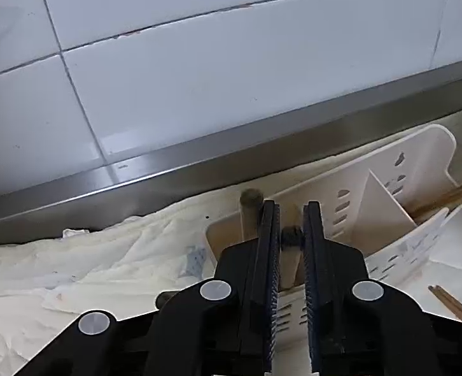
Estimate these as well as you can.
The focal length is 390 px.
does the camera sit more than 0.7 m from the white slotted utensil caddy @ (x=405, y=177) no
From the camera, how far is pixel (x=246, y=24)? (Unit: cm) Pixel (x=246, y=24) sits about 26.1 cm away.
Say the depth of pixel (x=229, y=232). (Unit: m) It's roughly 0.282 m from the lens.
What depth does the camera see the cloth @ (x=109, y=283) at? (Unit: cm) It's 35.2 cm away.
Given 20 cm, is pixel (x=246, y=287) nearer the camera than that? yes
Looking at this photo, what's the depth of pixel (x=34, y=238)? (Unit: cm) Maybe 31.1 cm.
